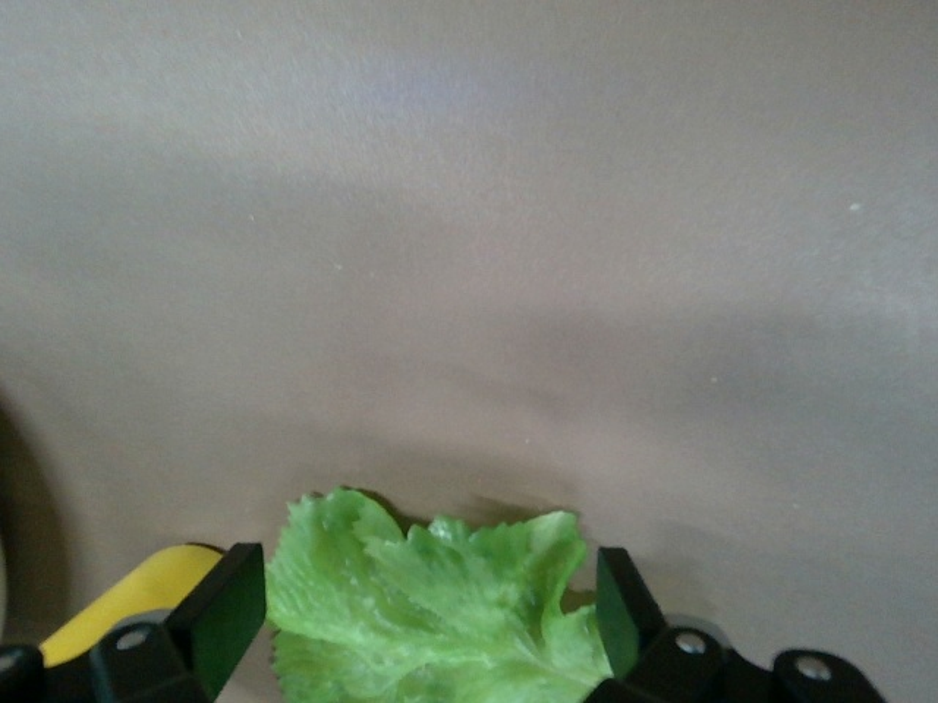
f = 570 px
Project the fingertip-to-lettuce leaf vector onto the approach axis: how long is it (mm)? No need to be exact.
10 mm.
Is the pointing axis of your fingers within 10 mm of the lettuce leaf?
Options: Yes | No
No
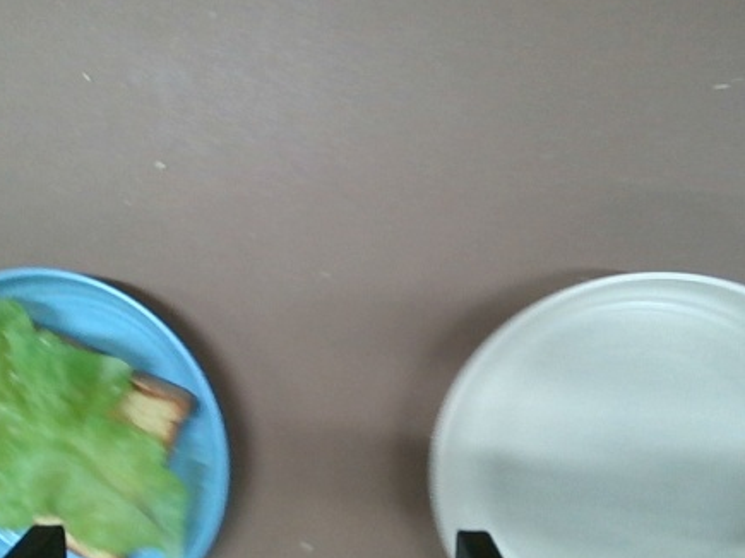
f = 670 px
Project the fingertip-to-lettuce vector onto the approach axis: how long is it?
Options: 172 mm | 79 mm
172 mm
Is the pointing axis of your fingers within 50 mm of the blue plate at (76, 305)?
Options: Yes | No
No
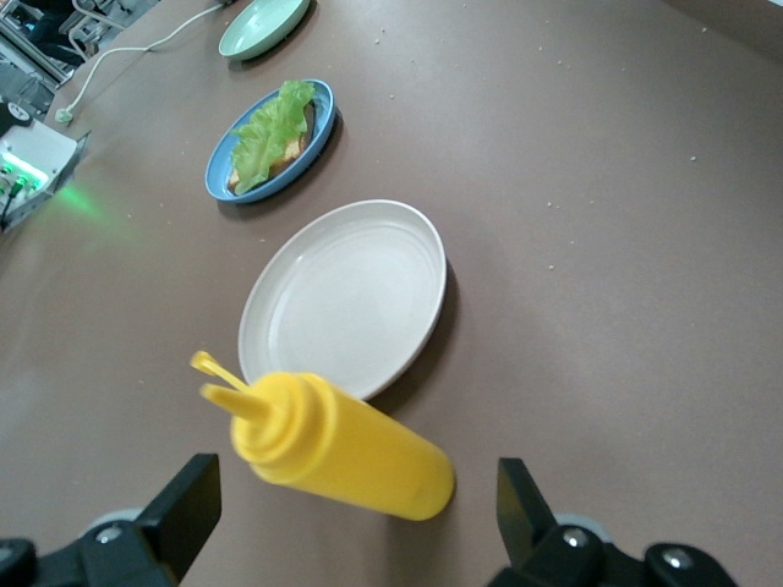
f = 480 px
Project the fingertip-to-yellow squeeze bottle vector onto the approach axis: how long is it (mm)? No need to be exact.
22 mm.
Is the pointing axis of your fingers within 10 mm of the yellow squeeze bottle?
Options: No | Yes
No
